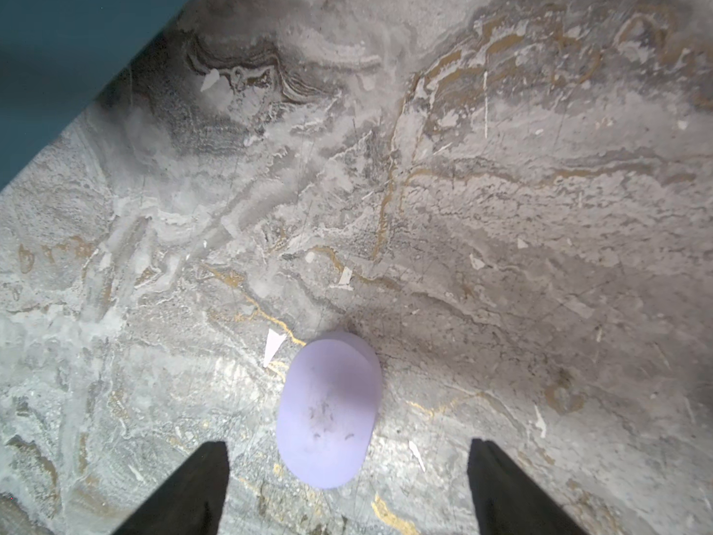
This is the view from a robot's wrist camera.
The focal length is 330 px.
### In this picture, how far from the camera is the point at (x=105, y=162)? Answer in cm. Roughly is fine. Format: JSON
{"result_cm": 18}

### The point at (x=645, y=145) from the point at (x=105, y=162), distance? Answer in cm. Roughly is fine. Format: JSON
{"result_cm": 26}

### please estimate depth for the point at (x=137, y=495)
Answer in cm. Roughly is fine. Format: JSON
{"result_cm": 18}

### does the point at (x=252, y=270) sit further than 38 centimeters away from the lens
Format: JSON
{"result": false}

### 6 centimeters — is the point at (x=419, y=41) closer than that to the camera? Format: JSON
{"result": false}

